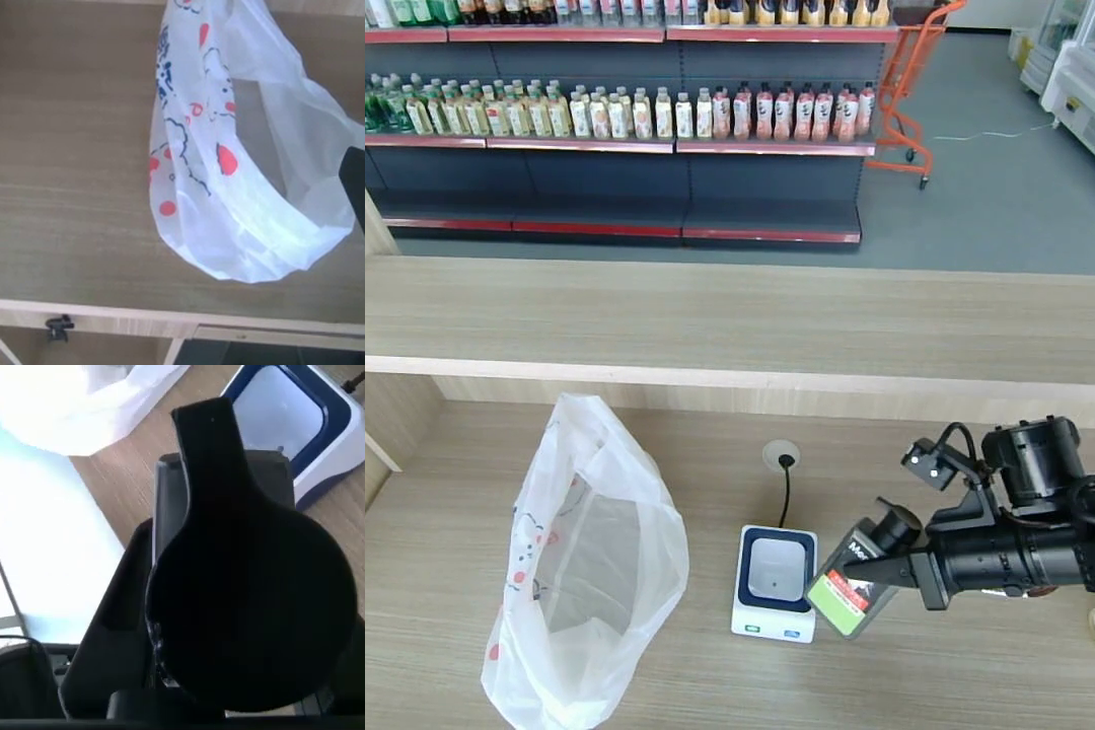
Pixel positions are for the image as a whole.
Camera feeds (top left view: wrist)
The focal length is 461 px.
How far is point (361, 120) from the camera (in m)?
0.57
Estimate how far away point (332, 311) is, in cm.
43.5
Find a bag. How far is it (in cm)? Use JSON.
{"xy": [231, 135], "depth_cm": 37.8}
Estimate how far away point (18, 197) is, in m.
0.50
